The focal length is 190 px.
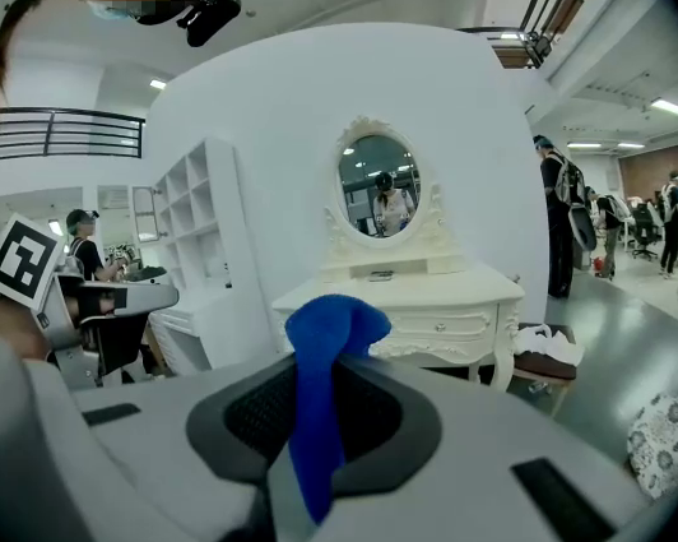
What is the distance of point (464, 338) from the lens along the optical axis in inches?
23.09

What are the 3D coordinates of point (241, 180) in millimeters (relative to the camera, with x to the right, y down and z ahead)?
(-730, -683, 1245)

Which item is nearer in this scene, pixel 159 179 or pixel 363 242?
pixel 363 242

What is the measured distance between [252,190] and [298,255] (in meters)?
0.599

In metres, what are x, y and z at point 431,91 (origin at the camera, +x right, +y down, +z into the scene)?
(0.509, -0.913, 0.720)

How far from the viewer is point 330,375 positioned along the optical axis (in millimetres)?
97

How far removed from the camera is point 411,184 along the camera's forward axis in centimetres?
91.6

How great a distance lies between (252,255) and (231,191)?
51.0 centimetres

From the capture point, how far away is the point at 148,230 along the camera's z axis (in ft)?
4.334

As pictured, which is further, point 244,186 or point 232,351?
point 244,186

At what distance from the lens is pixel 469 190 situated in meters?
0.813

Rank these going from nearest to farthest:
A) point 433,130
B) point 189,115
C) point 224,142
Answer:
point 433,130
point 224,142
point 189,115

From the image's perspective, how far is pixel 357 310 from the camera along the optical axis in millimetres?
110

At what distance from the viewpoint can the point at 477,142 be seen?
2.414ft

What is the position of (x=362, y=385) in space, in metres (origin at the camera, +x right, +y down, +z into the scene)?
(0.011, 0.052, 0.082)

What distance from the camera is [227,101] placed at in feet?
3.598

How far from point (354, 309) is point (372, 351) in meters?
0.709

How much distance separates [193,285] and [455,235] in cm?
207.3

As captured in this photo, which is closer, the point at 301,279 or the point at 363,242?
the point at 363,242

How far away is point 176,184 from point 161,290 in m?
1.911

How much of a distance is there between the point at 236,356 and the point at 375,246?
45.71 inches

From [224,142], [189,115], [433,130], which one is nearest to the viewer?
[433,130]

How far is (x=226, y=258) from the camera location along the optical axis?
1.161 meters
